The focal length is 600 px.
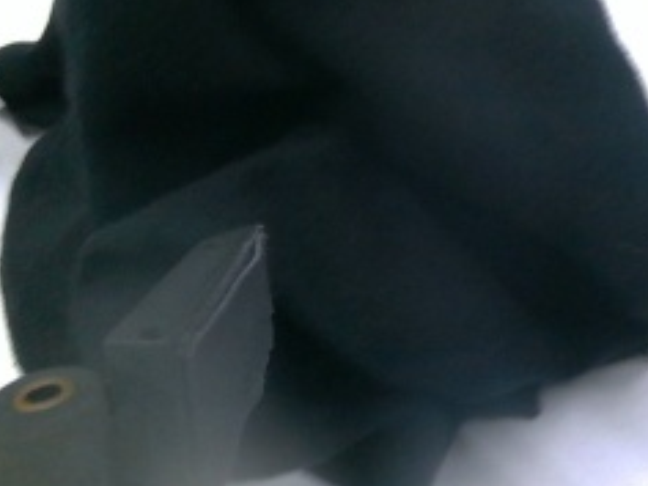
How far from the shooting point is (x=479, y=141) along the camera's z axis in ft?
0.418

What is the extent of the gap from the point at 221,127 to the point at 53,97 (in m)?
0.161

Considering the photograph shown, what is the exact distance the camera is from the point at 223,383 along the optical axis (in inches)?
3.16

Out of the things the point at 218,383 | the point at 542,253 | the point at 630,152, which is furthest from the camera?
the point at 542,253

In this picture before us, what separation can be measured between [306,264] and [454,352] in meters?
0.047

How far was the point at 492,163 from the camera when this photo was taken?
0.130m

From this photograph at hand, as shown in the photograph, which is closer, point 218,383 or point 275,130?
point 218,383

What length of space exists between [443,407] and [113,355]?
0.330 feet

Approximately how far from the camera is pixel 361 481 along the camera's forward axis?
0.151 m

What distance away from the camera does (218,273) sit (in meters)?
0.087

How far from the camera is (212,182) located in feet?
0.400

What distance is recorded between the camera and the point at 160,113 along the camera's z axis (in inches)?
4.99

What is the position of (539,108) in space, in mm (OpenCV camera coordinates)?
(48, -30, 125)

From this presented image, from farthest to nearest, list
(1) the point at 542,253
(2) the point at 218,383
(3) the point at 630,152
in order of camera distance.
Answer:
(1) the point at 542,253 → (3) the point at 630,152 → (2) the point at 218,383

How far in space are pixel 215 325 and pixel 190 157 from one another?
53mm

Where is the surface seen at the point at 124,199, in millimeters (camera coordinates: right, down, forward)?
(-40, -9, 127)

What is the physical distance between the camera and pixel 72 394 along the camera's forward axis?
69 mm

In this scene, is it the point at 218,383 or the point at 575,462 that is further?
the point at 575,462

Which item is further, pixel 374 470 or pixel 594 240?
pixel 374 470

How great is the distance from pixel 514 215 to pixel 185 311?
85mm

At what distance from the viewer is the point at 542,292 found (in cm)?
14.3

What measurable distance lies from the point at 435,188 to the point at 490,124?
0.019m

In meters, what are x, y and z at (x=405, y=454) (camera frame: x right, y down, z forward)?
(0.020, 0.052, 0.146)
